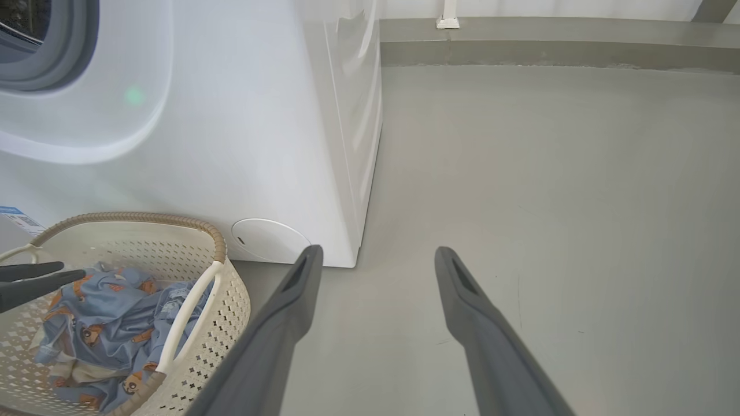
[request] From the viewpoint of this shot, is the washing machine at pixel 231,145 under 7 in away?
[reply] no
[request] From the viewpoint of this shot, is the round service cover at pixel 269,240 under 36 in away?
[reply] yes
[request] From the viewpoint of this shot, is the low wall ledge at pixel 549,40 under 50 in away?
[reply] yes
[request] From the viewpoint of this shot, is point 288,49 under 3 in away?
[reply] no
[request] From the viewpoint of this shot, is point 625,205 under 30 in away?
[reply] yes
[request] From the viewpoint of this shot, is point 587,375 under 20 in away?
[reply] yes
